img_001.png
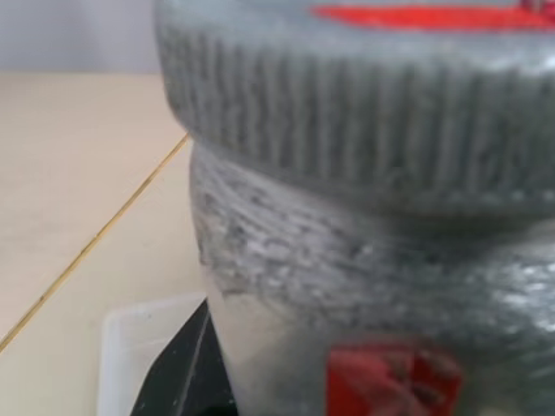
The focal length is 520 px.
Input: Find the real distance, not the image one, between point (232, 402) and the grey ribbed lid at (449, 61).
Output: 4.4 cm
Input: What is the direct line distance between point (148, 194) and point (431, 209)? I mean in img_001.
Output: 38.4 cm
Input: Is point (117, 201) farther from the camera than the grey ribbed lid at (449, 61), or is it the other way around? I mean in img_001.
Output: point (117, 201)
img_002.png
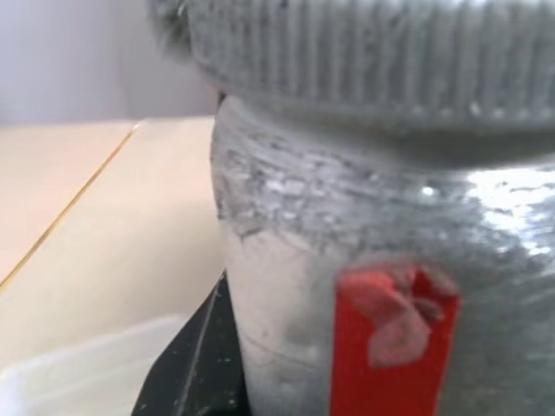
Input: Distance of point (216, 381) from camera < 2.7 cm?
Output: no
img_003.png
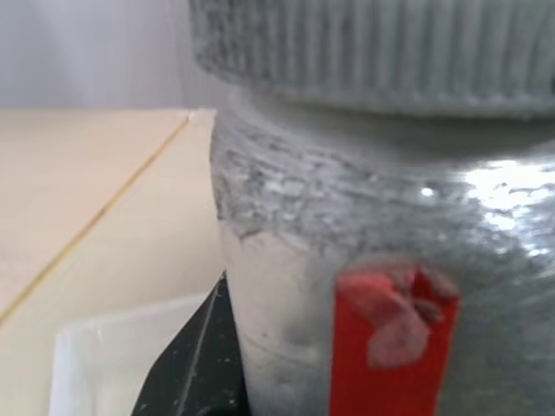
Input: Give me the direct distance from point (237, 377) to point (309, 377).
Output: 1.1 cm
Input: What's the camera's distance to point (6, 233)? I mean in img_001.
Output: 38.6 cm
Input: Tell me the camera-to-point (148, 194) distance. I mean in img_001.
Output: 41.4 cm
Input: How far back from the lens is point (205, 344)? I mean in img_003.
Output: 6.8 cm
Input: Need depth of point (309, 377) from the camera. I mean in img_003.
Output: 5.4 cm
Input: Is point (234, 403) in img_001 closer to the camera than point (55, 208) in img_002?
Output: yes
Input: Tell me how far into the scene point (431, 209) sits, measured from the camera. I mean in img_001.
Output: 4.8 cm
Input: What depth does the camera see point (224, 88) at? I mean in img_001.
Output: 5.0 cm
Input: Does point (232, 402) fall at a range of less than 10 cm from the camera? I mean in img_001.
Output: yes
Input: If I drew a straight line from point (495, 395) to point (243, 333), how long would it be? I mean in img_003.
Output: 2.9 cm
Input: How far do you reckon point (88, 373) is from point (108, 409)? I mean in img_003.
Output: 3.3 cm
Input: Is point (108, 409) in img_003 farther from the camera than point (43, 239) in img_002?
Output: no
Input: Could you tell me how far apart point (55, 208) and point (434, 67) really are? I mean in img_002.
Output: 45.4 cm
